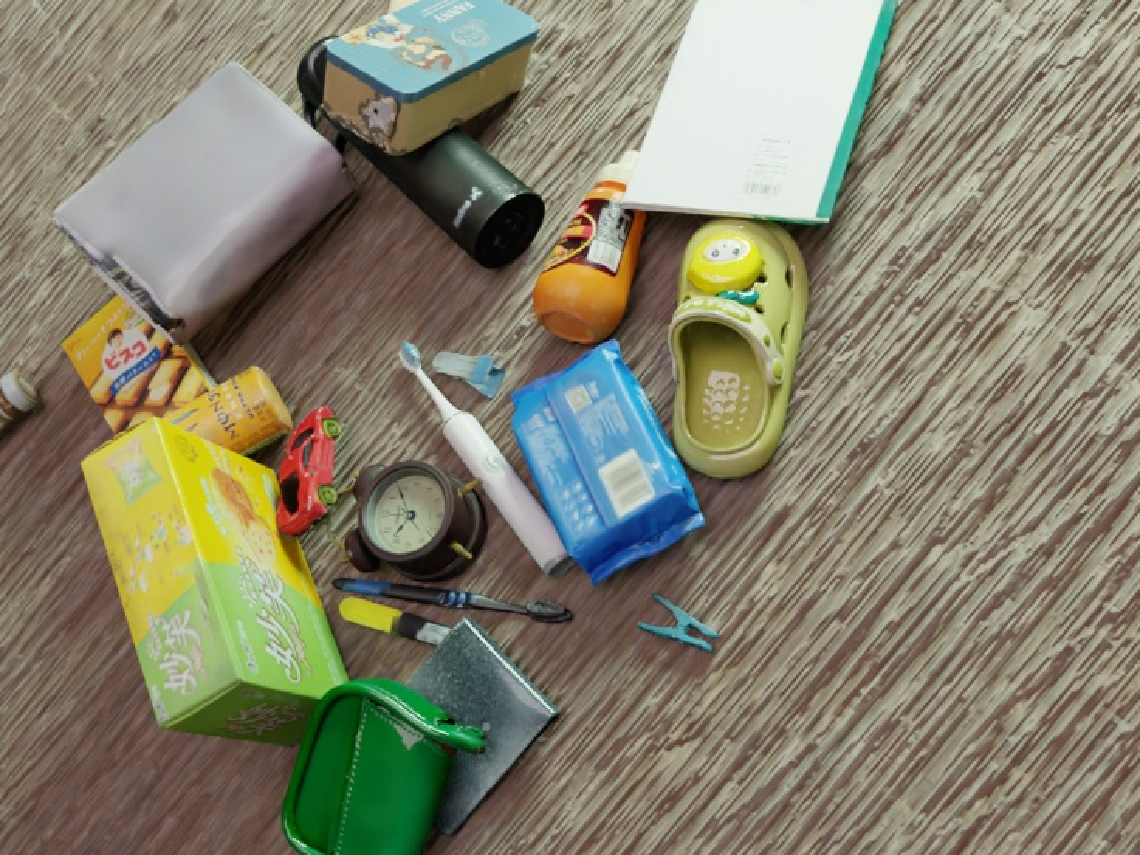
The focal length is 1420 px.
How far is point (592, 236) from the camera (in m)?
0.997
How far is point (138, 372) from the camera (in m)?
1.141
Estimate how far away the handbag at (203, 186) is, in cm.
112.6
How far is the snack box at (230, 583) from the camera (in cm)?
99.7
